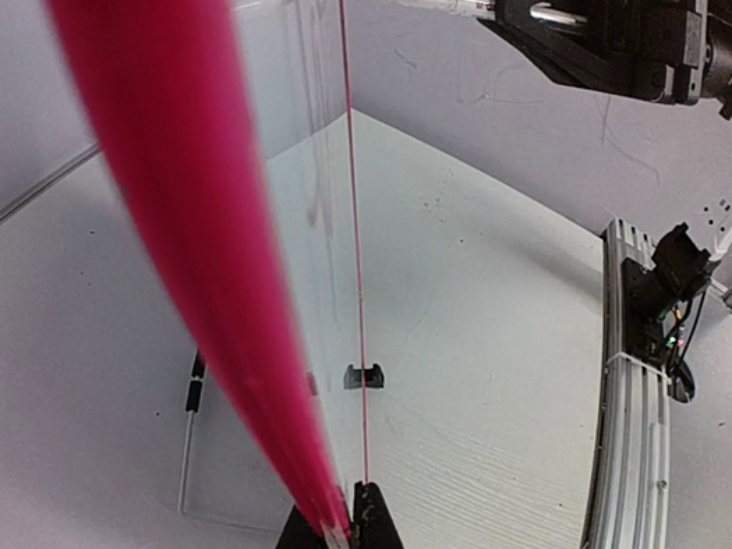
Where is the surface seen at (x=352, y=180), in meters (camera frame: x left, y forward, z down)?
(0.018, 0.608, -0.122)

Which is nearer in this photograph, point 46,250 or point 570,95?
point 46,250

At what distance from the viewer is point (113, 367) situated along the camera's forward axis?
36.5 centimetres

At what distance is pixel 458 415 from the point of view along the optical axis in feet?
1.44

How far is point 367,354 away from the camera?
0.45 meters

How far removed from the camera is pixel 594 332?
56.3 centimetres

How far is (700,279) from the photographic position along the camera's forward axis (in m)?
0.51

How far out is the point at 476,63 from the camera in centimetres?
62.0

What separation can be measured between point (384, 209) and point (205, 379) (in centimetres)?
31.0

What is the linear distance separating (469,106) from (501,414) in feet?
1.46

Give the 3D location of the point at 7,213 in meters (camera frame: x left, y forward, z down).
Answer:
(0.400, 0.423, -0.063)

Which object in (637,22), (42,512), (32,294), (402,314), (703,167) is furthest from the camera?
(703,167)

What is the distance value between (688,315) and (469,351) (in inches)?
13.22

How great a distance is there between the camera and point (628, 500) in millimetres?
413

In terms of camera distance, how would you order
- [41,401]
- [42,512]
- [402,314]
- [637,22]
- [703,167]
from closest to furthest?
1. [637,22]
2. [42,512]
3. [41,401]
4. [402,314]
5. [703,167]

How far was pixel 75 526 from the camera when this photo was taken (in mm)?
277

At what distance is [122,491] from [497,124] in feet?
2.15

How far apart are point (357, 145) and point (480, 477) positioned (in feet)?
1.52

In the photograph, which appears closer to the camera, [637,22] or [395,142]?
[637,22]

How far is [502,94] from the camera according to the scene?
2.081 feet

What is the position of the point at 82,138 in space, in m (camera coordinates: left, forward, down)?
(0.367, 0.523, -0.173)

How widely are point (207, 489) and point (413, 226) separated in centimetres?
38.7

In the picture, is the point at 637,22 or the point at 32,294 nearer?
the point at 637,22
